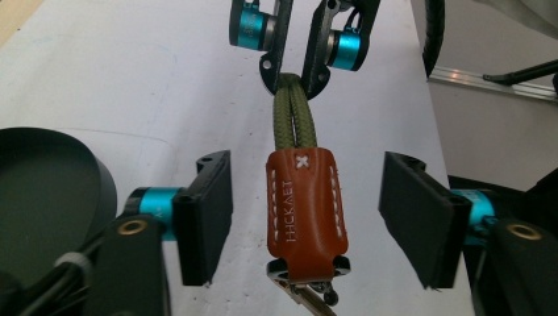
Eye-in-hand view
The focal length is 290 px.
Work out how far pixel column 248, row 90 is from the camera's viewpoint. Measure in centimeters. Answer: 32.1 cm, roughly.
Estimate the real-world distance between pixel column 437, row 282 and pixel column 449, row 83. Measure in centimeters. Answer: It's about 134.8 cm.
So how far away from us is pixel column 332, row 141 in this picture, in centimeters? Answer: The camera is 29.4 cm from pixel column 332, row 141.
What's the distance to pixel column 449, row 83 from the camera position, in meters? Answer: Roughly 1.190 m.
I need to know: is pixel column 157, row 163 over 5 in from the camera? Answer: yes
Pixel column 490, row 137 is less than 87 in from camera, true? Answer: yes
